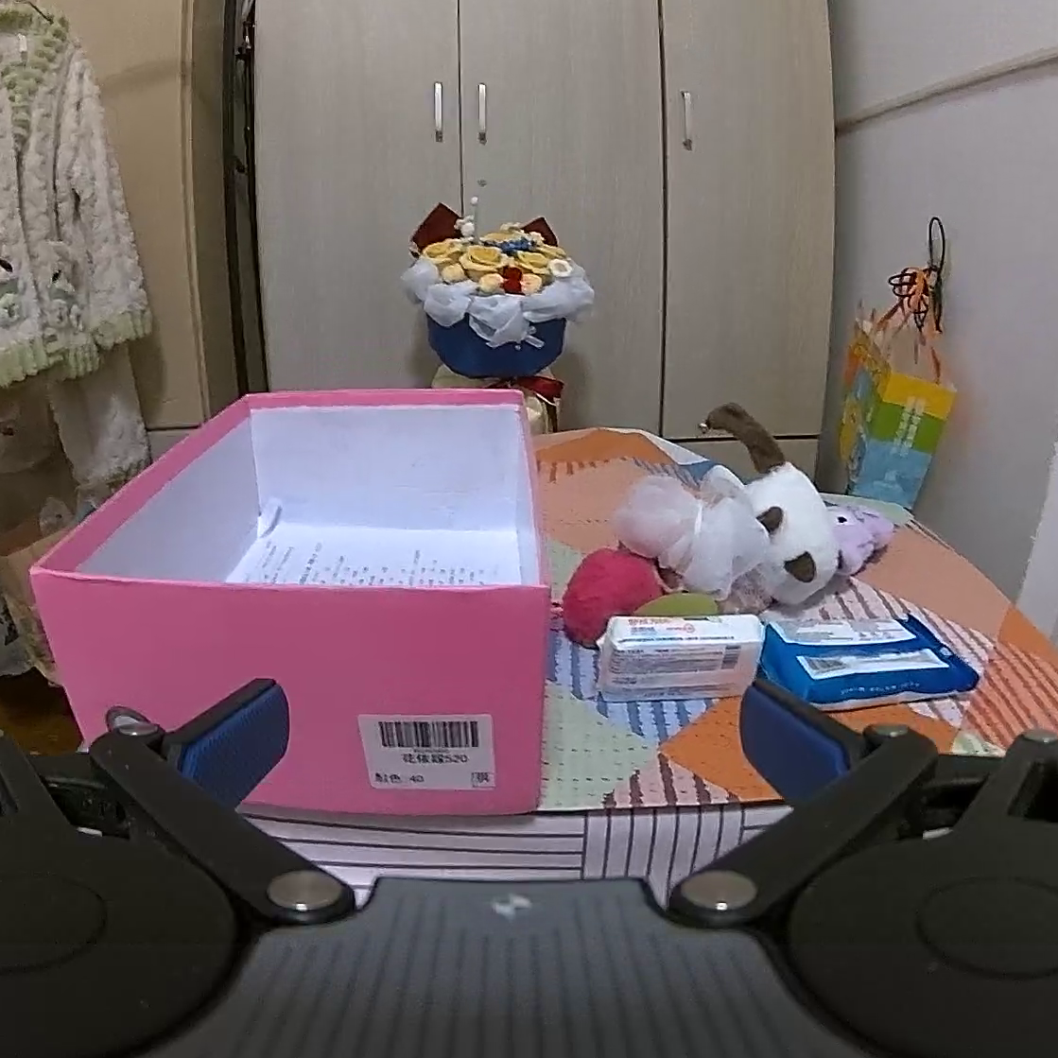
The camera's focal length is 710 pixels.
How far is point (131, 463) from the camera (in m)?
1.254
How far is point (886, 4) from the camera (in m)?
0.845
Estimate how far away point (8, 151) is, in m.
0.771
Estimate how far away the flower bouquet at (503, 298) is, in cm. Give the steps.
Physical span ~ 25.8 cm
Endpoints: (405, 285), (590, 310)
Span in pixels = sqrt((590 - 405)**2 + (310 - 285)**2) = 187 px
Depth = focal length * physical span / span in pixels = 710 * 25.8 / 187 = 98.0 cm
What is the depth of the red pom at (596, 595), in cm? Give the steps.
Physical span ~ 6.1 cm
Endpoints: (562, 622), (647, 557)
Span in pixels = sqrt((647 - 562)**2 + (622 - 557)**2) = 107 px
Depth = focal length * physical span / span in pixels = 710 * 6.1 / 107 = 40.5 cm
